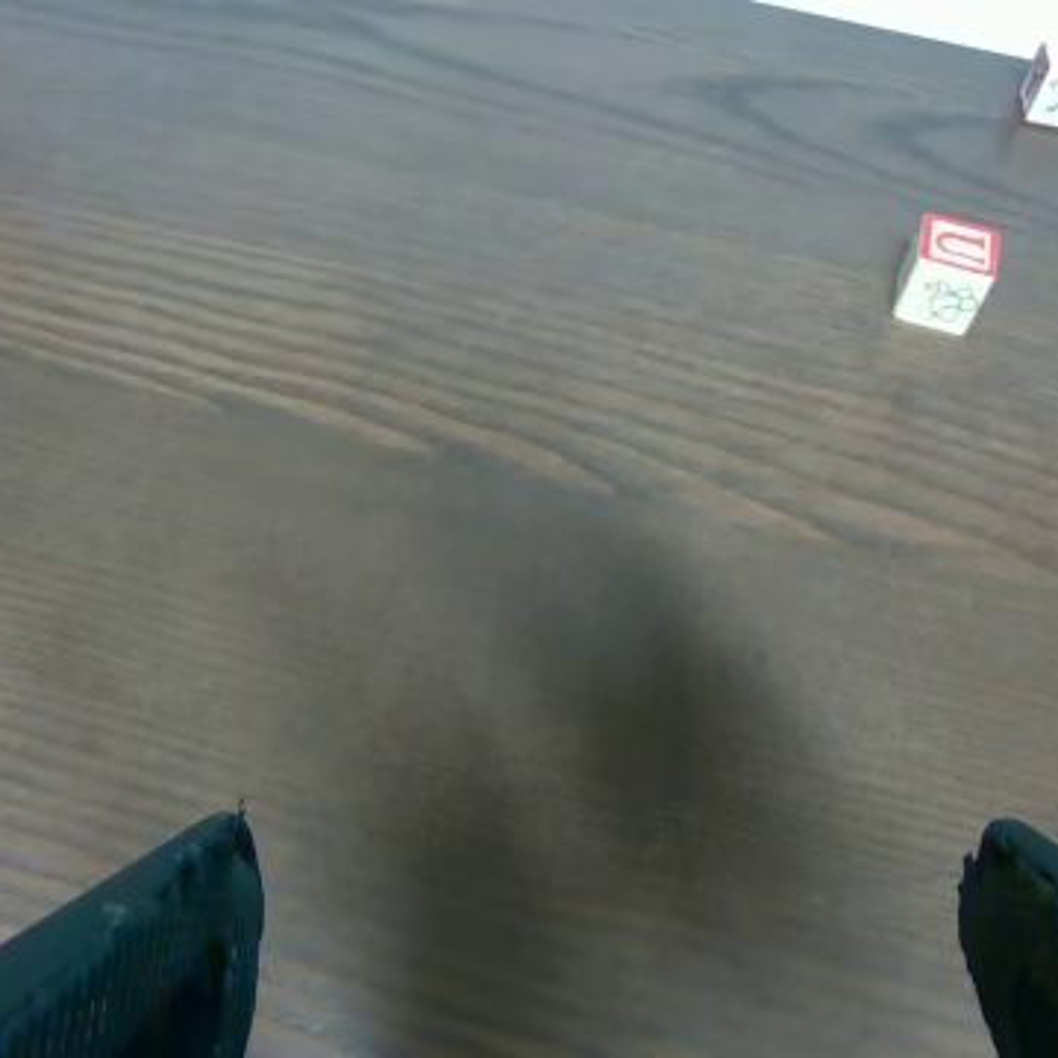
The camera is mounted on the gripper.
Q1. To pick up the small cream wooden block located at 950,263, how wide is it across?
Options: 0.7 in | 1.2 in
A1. 1.2 in

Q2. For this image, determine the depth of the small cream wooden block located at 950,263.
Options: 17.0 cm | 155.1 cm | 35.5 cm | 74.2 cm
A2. 35.5 cm

